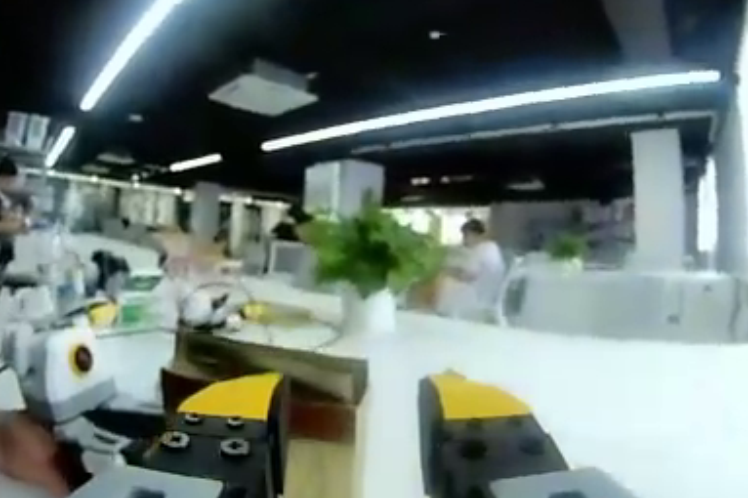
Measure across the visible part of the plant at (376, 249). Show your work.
Actual size: about 28.8 cm
Edge pixels: (317, 265), (428, 236)
Apparent size = sqrt((428 - 317)^2 + (265 - 236)^2) = 115 px
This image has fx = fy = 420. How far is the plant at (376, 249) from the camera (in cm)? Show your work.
Distance from the camera = focal length * actual size / apparent size = 420 * 28.8 / 115 = 105.2 cm
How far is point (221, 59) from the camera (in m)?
3.875
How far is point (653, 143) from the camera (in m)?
4.260
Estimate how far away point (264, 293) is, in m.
1.436
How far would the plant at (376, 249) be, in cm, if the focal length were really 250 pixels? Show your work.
Distance from the camera = focal length * actual size / apparent size = 250 * 28.8 / 115 = 62.6 cm
